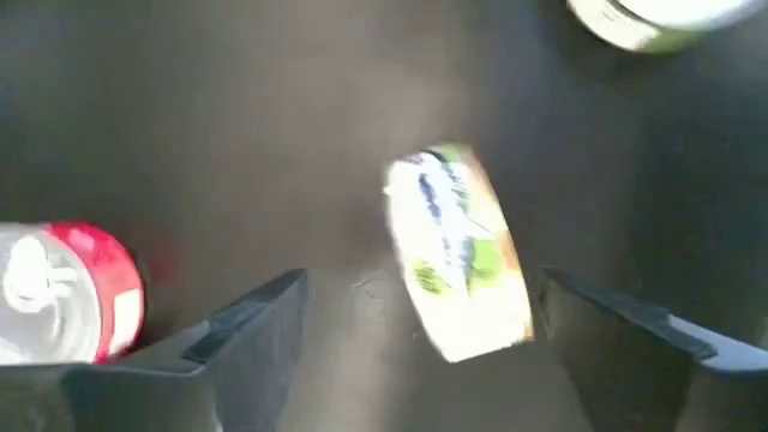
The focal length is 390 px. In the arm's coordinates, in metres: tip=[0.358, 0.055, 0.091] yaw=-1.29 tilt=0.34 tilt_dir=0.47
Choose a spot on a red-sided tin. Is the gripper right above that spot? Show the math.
Red-sided tin: at (70, 281)
Where the gripper would land: (424, 269)
Gap right in the picture ≈ -0.176 m
Gap up in the picture ≈ -0.016 m
Picture right, in the arm's axes = (cos(yaw), sin(yaw)) = (cos(-1.29), sin(-1.29)) = (0.277, -0.961)
Picture up, in the arm's axes = (-sin(yaw), cos(yaw)) = (0.961, 0.277)
Move = gap right · picture right + gap up · picture up = -0.176 · (0.277, -0.961) + (-0.016) · (0.961, 0.277) = (-0.064, 0.165) m
New position = tip + move = (0.358, 0.055) + (-0.064, 0.165) = (0.294, 0.220) m
Length of the move = √((-0.064)² + 0.165²) = 0.177 m
Lined up (within 0.02 m)? 0.177 ≥ 0.02, so no
